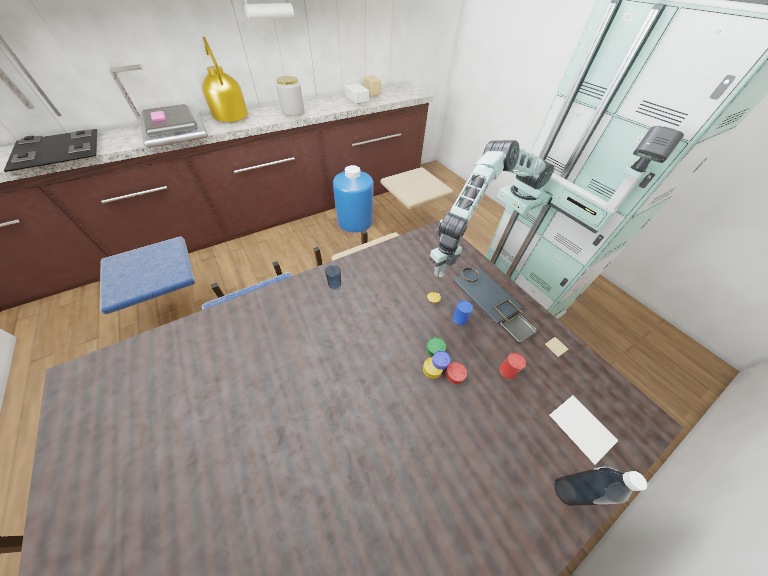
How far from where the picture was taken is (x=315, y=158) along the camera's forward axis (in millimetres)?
2489

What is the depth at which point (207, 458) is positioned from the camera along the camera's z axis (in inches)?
33.35

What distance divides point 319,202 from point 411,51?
165.0cm

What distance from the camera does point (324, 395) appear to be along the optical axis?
0.978 meters

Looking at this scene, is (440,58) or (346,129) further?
(440,58)

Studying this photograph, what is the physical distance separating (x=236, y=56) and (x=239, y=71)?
88 mm

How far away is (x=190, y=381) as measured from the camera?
3.252 feet

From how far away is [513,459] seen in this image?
87.5 cm

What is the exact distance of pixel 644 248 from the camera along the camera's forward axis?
214.9 centimetres

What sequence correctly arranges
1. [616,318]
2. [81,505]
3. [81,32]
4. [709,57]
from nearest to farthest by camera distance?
1. [81,505]
2. [709,57]
3. [81,32]
4. [616,318]

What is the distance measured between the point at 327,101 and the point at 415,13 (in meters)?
1.082

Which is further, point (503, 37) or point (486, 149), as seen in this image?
point (503, 37)

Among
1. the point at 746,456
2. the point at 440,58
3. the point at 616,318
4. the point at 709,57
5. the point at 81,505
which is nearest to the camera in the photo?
the point at 81,505

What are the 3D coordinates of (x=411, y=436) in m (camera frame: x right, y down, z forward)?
(0.088, 0.477, 0.906)

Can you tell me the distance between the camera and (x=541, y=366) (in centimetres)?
107.6

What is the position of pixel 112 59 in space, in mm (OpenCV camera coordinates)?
(-1682, -1416, 1746)

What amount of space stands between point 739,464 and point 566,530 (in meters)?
1.055

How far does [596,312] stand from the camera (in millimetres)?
2232

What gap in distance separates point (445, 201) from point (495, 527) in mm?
2890

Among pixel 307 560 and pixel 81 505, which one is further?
pixel 81 505

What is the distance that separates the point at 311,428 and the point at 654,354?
243.0cm

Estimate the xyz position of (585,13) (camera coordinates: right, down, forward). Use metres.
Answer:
(1.375, -1.873, 1.923)

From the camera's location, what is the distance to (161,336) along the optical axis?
3.601ft
